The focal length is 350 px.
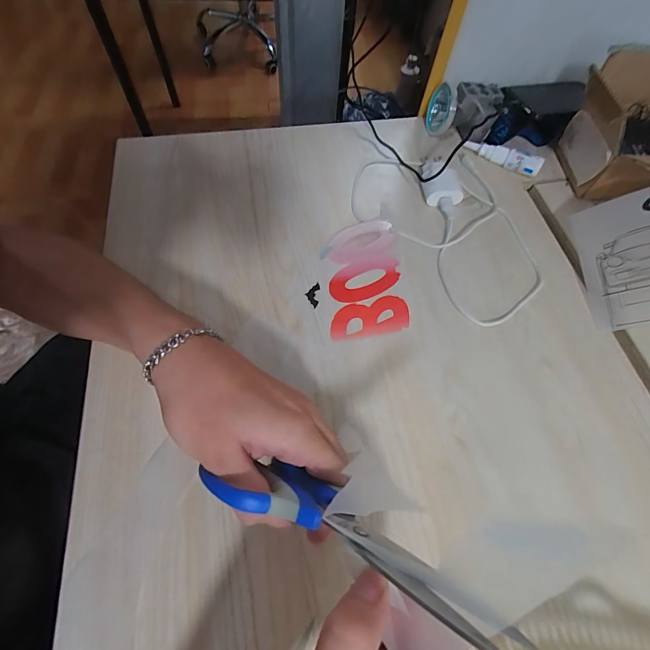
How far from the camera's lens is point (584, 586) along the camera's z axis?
263mm

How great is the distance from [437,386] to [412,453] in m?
0.066

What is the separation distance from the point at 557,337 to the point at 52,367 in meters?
0.627

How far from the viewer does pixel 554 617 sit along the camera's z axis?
25.5 cm

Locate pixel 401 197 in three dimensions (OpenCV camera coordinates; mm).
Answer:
(94, -157, 434)

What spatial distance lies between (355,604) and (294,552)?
0.422ft

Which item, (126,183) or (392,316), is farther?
(126,183)

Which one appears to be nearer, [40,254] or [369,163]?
[40,254]

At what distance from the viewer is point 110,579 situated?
25.1cm

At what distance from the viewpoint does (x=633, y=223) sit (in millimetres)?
371

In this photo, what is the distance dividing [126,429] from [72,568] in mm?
100

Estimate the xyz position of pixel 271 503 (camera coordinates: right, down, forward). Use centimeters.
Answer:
(-2.8, 9.4, 18.4)

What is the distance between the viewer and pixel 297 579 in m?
0.250

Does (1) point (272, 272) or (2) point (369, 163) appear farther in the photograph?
(2) point (369, 163)

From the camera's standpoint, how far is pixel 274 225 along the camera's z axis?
39.4 cm

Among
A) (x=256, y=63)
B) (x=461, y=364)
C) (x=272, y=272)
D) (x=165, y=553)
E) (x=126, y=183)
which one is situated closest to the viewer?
(x=165, y=553)

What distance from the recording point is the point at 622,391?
13.21 inches

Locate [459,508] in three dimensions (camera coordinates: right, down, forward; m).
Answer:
(0.108, 0.146, 0.282)

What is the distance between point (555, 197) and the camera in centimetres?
46.5

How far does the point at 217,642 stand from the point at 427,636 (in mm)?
178

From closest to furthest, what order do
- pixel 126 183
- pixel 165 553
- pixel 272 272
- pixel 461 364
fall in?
pixel 165 553
pixel 461 364
pixel 272 272
pixel 126 183

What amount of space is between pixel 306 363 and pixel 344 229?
16.6 centimetres

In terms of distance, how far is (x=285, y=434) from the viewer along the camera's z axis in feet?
0.654
